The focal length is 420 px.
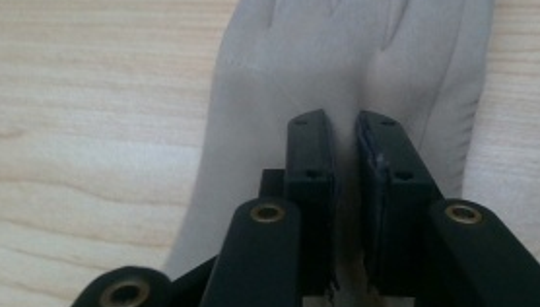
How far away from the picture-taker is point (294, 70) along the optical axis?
115 millimetres

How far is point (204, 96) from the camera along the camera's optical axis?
0.137 m

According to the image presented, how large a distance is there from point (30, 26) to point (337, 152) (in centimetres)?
13.6

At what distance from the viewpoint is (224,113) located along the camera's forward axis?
11.8cm

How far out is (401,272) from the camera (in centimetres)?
7.6

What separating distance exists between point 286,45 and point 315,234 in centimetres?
6.5

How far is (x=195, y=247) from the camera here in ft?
0.329

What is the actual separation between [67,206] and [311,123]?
0.081m

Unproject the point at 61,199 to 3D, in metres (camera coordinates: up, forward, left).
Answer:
(-0.013, 0.131, 0.062)

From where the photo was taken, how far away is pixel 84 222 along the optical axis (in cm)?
12.7

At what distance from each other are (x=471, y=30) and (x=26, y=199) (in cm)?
14.1

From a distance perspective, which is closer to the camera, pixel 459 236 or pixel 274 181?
pixel 459 236

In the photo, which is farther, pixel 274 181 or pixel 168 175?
pixel 168 175

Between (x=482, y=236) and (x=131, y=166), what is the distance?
102 millimetres

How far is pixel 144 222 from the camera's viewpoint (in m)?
0.124

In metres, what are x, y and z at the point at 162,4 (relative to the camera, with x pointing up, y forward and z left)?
(0.057, 0.161, 0.041)

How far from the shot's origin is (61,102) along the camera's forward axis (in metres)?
0.147

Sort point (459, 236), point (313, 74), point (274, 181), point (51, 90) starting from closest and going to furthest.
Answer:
point (459, 236), point (274, 181), point (313, 74), point (51, 90)

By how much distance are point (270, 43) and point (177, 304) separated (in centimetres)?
8.6

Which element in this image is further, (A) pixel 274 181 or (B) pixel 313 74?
(B) pixel 313 74

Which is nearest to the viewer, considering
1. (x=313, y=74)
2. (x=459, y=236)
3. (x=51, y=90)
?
(x=459, y=236)

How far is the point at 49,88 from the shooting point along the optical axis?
0.151 m

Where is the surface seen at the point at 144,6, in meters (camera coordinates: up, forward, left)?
(0.056, 0.162, 0.048)
